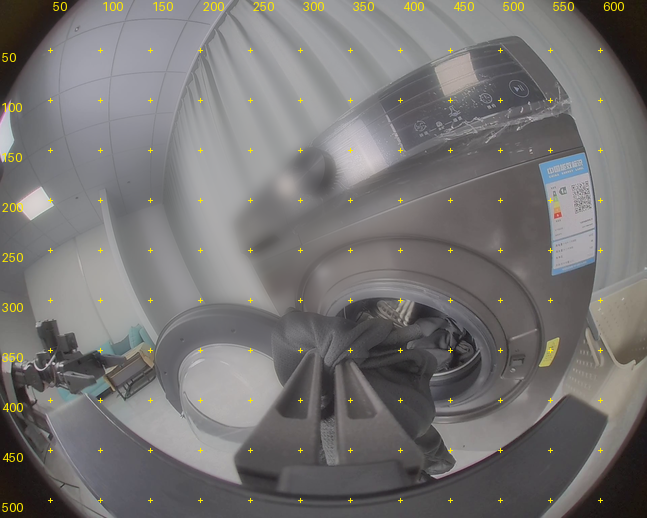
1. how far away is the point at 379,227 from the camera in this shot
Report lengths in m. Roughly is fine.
0.20 meters
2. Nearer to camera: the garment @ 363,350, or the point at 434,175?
The garment @ 363,350
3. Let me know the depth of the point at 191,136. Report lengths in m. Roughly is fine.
1.37 meters
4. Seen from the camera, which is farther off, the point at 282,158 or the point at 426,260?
The point at 282,158
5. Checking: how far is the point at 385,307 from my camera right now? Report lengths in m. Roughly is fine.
0.62 meters
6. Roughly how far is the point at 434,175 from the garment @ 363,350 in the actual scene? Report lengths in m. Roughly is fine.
0.16 meters
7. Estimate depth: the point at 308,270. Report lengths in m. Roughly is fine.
0.31 meters
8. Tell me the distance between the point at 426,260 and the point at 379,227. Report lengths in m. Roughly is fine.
0.07 meters
